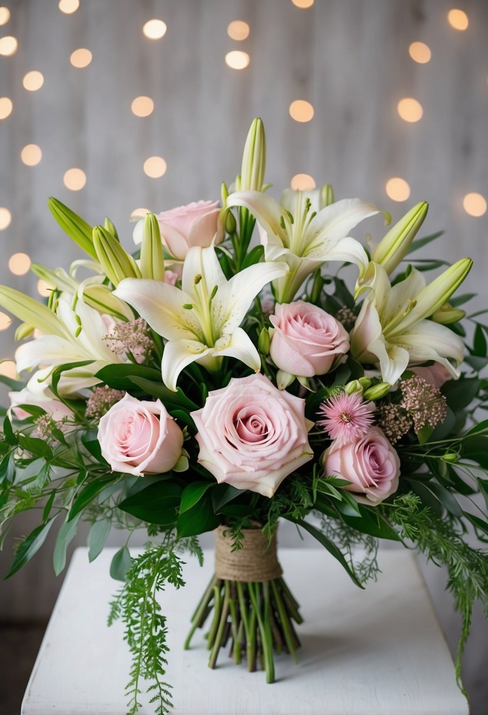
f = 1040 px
- how wide would u say the white lily near (200,311) is
I need it in cm.
- around 12.0 cm
- Determine the length of the green leaf near (328,547). I need it in cm.
- around 8.8 cm
- Find the distance between the light pink rose near (252,434) and the camera. I need it in cm.
- around 82.7 cm
- To grasp the lily bud near (254,158), what opening width is needed? I need it in cm.
- around 2.0 cm
- Using depth, how far is the green lily bud near (400,238) from the light pink rose near (252,434)? I need it in cm.
- around 22.0 cm
